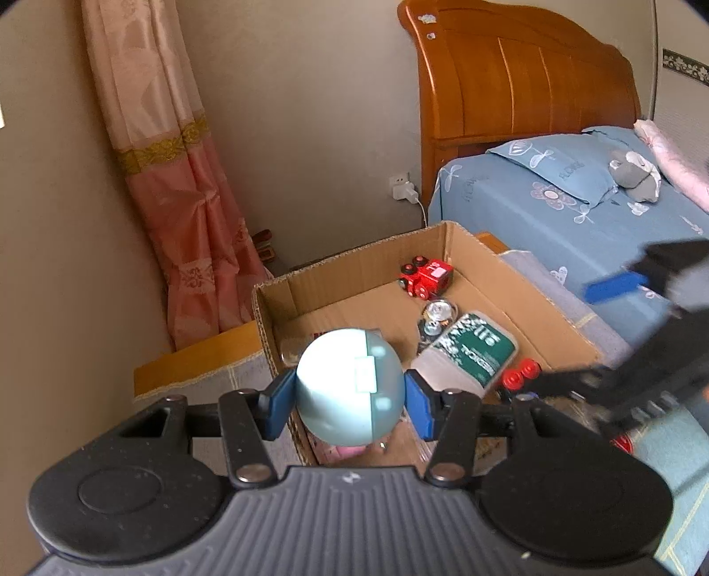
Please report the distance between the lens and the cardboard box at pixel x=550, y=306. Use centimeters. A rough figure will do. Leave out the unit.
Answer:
27
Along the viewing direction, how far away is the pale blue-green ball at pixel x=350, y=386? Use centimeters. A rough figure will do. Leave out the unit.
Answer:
13
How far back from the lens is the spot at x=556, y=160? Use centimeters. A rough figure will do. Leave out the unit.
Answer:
83
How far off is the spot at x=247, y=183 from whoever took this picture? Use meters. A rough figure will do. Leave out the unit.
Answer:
1.01
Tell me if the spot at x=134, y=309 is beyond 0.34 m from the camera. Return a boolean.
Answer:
True
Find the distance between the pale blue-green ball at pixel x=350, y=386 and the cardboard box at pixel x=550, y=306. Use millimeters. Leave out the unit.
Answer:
232
